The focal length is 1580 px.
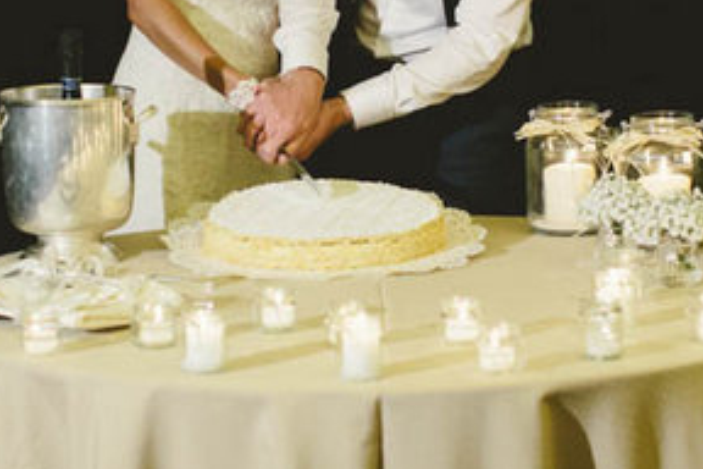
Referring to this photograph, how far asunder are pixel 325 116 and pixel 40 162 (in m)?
0.76

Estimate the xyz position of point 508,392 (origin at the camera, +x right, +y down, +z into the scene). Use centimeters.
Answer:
(17, 17, 174)

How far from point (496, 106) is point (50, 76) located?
124 cm

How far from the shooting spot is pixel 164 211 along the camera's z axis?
10.4ft

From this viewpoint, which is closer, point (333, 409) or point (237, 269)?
point (333, 409)

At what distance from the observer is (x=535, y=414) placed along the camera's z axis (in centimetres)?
174

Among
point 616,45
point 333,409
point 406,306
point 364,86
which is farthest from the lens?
point 616,45

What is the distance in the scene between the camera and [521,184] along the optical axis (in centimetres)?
321

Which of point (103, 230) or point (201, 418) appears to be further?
point (103, 230)

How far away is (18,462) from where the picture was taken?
1.87 m

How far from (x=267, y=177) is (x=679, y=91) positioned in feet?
3.72

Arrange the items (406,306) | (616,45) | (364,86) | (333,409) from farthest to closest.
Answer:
1. (616,45)
2. (364,86)
3. (406,306)
4. (333,409)

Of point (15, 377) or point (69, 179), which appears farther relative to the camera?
point (69, 179)

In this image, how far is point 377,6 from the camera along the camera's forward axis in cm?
319

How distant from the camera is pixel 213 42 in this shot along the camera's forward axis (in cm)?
317

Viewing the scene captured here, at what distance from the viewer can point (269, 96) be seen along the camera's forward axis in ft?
9.12

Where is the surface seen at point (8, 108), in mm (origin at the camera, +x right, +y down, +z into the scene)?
(-479, -176, 2203)

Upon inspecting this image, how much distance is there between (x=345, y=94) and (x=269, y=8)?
0.37 meters

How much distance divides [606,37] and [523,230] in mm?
1301

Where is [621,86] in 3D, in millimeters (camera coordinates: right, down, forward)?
(648, -355, 3788)

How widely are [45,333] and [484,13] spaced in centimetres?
139

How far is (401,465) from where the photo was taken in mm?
1739

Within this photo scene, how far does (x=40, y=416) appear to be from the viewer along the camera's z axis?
1.86 meters
